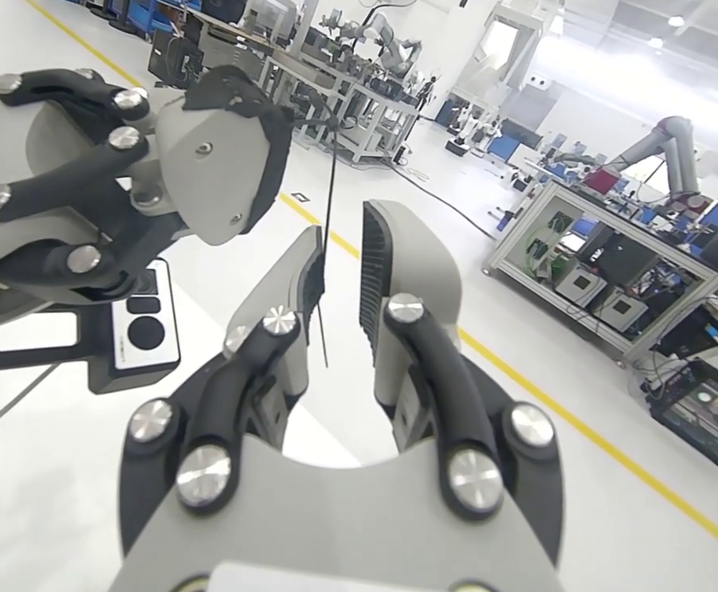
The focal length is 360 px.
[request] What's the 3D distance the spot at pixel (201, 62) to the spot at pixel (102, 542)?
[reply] 4.08 m.
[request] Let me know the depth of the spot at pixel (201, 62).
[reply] 3.15 m.
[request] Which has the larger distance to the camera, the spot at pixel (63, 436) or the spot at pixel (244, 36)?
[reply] The spot at pixel (244, 36).
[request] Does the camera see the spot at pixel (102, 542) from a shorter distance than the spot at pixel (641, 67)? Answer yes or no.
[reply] Yes.
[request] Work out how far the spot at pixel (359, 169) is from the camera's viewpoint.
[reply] 3.82 m.
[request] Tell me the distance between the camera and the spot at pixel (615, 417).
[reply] 2.37 m.
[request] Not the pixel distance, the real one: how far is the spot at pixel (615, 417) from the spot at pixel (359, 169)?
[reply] 2.98 m.
